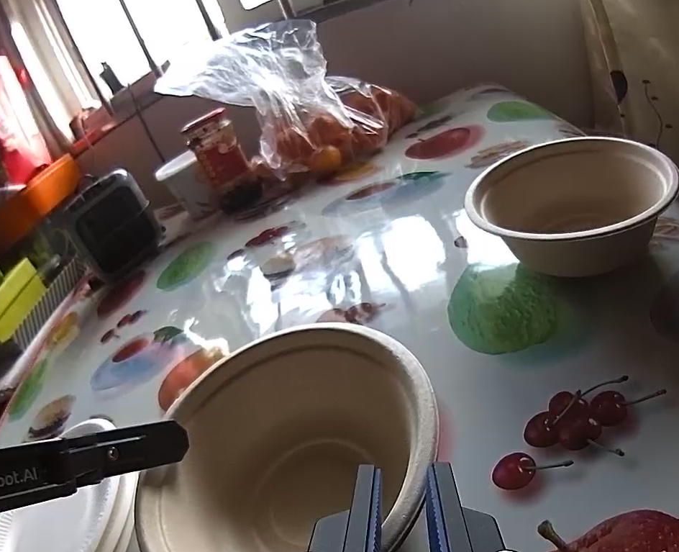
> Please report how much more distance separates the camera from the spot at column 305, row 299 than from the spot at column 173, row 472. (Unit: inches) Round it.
The spot at column 305, row 299 is 6 inches farther back.
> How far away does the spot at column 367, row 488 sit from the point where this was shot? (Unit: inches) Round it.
The depth is 4 inches.
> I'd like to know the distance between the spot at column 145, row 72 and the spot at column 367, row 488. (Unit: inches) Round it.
It comes to 36 inches.
